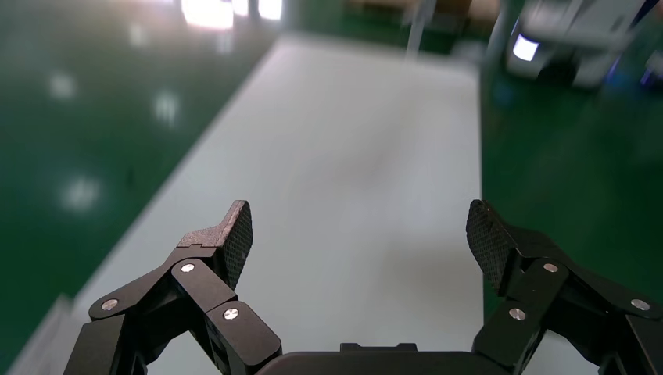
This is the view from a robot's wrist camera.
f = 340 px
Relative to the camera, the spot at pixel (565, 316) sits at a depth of 9.9 cm.
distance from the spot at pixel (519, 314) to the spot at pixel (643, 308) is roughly 3.6 cm
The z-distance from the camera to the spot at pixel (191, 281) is 9.7 cm.
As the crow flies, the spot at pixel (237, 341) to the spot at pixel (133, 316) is 3.5 cm.
